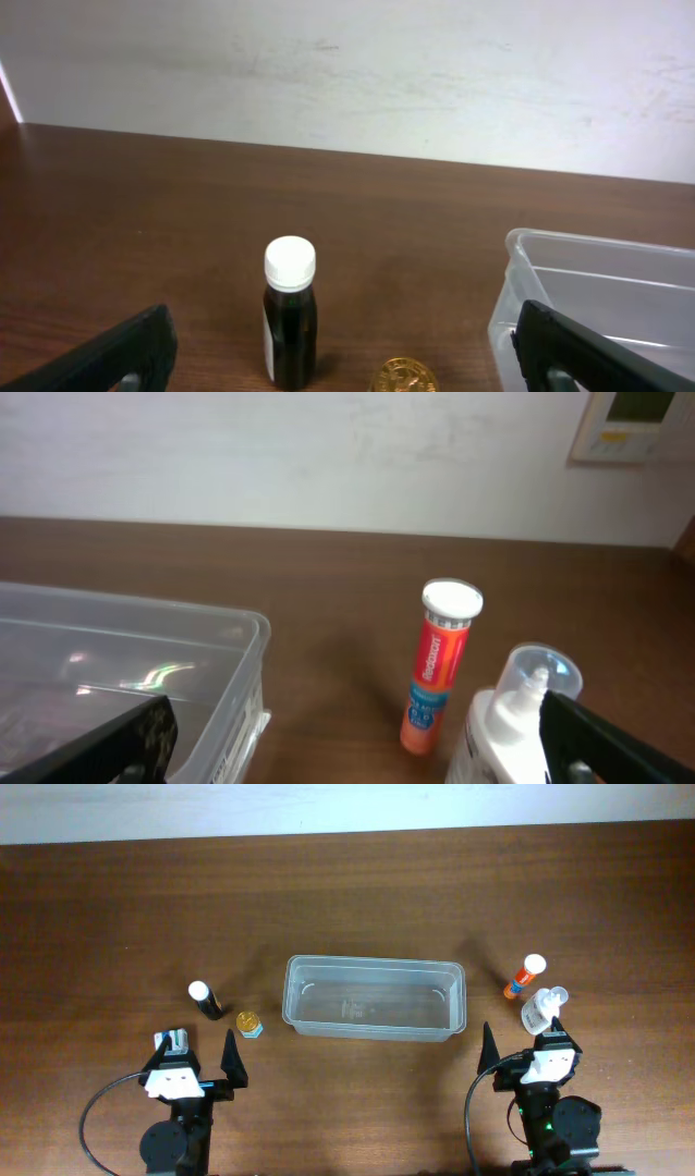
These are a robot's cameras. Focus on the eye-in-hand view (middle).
### How far must I translate sideways so my jaws align with the orange tube seen at (437, 665)?
a) left by 2.2 inches b) right by 2.2 inches
b

### Is the gripper going to be short of the orange tube seen at (437, 665) even after moving 3 inches in the direction it points?
a) Yes b) No
a

